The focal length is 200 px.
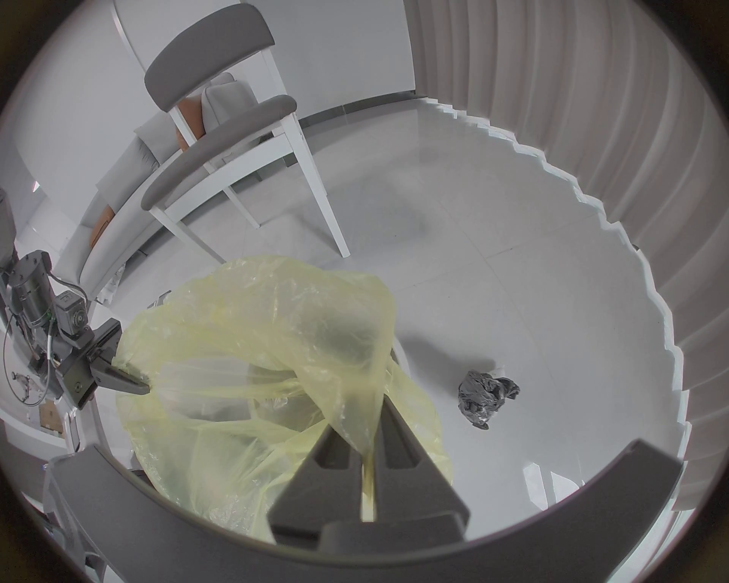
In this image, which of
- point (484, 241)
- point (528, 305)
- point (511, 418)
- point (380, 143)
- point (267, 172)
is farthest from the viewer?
point (267, 172)

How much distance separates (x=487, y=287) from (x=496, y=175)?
578 mm

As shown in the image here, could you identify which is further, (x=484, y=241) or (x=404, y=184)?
(x=404, y=184)

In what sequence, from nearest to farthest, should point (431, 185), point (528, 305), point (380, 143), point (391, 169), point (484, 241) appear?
point (528, 305) < point (484, 241) < point (431, 185) < point (391, 169) < point (380, 143)

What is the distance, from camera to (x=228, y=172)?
296 mm

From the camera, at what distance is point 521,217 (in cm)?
55.6

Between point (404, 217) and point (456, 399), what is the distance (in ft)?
1.86

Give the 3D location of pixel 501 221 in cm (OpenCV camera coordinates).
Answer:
(46.3, -23.7, 56.4)

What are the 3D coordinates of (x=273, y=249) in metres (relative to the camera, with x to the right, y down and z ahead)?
(-0.353, -0.163, 0.712)

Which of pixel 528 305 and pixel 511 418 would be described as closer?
pixel 511 418

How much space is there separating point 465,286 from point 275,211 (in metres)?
0.84

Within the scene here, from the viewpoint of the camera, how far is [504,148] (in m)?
0.77

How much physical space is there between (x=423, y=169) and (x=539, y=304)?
701mm

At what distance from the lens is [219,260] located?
1.550ft

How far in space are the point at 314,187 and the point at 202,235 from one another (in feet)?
3.24

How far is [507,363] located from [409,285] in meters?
0.32

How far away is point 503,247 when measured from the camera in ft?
1.71

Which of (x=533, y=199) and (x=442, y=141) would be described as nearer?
(x=533, y=199)

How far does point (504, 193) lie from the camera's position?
621 mm

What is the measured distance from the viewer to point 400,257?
22.71 inches

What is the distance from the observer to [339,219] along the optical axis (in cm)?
70.4

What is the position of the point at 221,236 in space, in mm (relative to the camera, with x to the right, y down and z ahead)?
(-731, -281, 851)

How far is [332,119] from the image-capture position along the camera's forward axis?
136.9 centimetres
